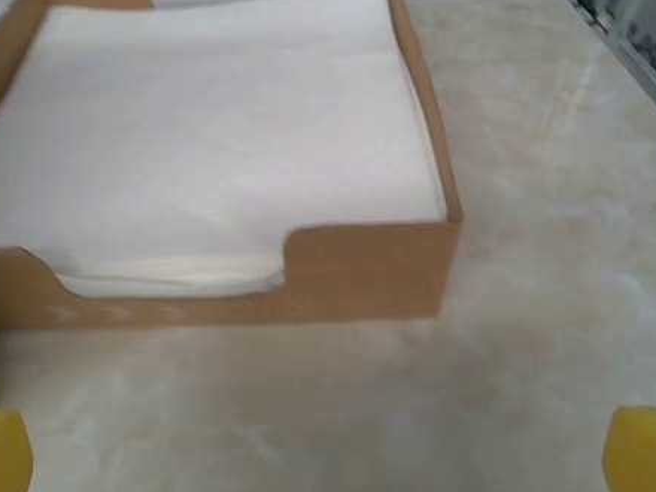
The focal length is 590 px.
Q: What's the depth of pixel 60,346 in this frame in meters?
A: 0.231 meters
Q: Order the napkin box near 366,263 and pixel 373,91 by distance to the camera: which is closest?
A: the napkin box near 366,263
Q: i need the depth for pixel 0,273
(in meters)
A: 0.201 meters
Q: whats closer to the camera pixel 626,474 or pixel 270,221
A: pixel 626,474
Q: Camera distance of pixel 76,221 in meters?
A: 0.222 meters
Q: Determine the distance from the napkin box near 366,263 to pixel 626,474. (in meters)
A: 0.129 meters
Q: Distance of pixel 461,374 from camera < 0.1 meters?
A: no
